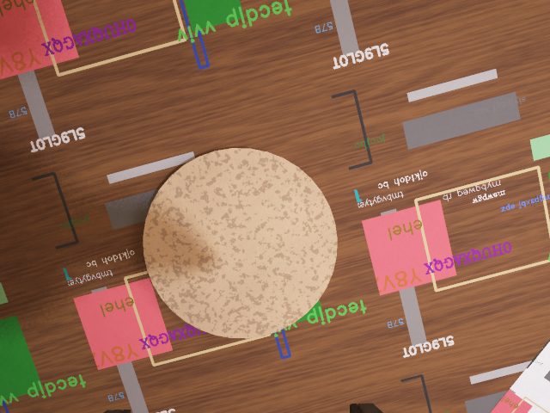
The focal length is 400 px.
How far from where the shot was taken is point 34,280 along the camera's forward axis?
214mm

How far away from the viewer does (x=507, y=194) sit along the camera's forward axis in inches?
8.34

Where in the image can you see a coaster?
(240, 243)

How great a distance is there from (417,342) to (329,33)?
170mm

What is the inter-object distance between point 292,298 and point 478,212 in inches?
4.25

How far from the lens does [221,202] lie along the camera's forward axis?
8.11 inches

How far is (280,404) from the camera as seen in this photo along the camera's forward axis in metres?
0.225

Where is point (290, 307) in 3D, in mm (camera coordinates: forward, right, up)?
(214, 8, -54)

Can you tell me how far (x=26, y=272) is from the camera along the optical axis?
213 mm

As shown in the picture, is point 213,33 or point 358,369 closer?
point 213,33

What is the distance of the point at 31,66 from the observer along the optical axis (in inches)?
7.88

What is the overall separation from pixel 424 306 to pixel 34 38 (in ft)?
0.797

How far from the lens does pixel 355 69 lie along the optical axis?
203 mm

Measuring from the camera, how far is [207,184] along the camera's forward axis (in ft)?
0.672

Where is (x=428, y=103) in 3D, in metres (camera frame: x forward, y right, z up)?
(0.205, 0.078, 0.052)

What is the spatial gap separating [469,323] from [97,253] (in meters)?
0.204
